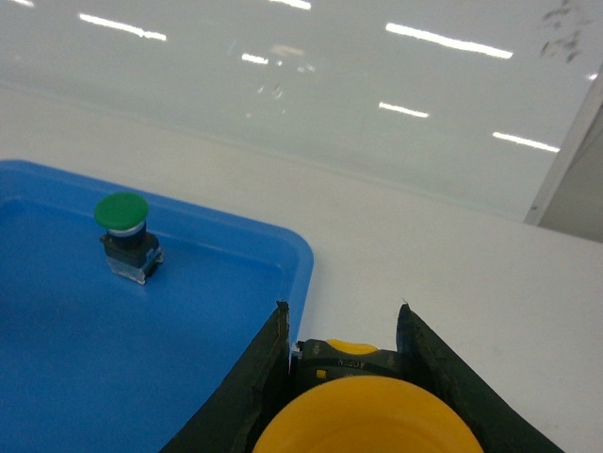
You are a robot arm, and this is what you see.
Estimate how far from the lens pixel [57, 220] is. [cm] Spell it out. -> thirty-six centimetres
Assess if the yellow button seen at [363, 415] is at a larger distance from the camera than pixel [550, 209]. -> no
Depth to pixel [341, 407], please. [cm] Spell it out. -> six centimetres
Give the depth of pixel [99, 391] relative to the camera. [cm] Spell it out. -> twenty-six centimetres
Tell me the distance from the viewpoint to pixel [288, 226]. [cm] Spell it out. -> forty centimetres
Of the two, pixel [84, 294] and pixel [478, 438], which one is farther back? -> pixel [84, 294]
